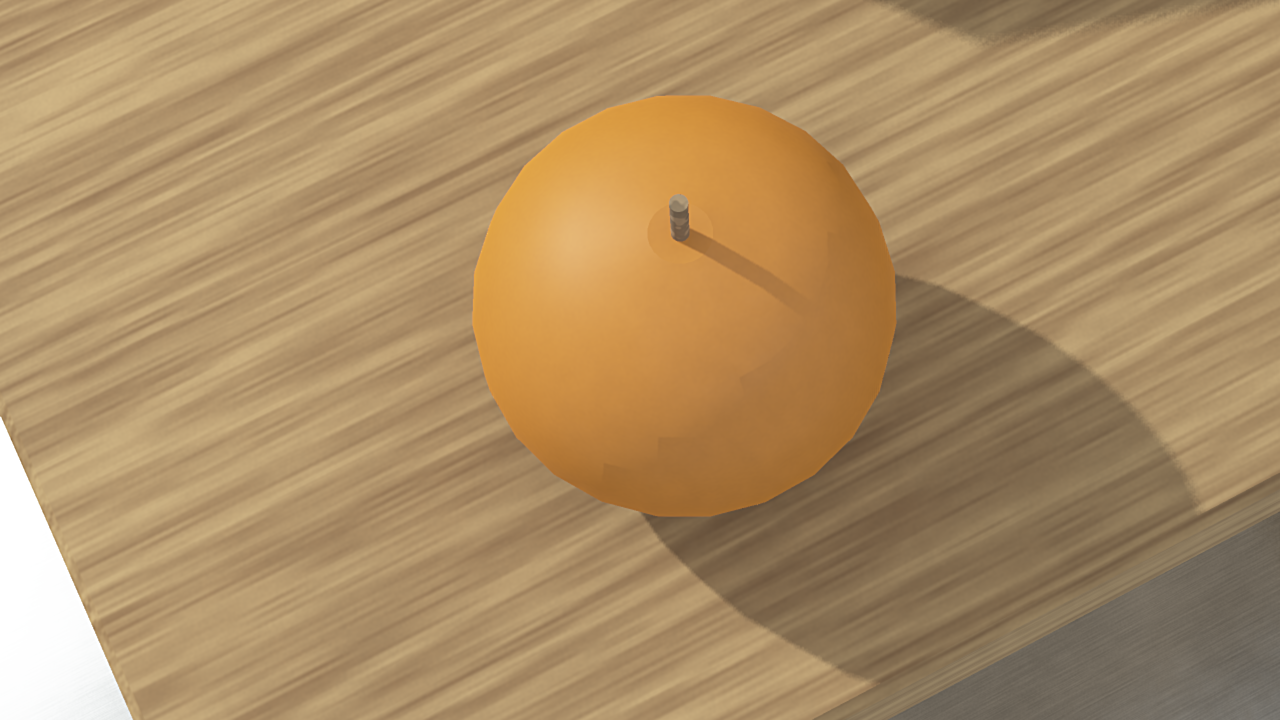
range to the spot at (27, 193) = 35.8 cm.
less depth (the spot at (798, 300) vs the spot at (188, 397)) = The spot at (798, 300).
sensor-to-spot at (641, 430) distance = 29.3 cm.
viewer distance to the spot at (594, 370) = 29.1 cm.
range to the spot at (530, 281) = 29.6 cm.
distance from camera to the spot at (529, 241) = 29.8 cm.
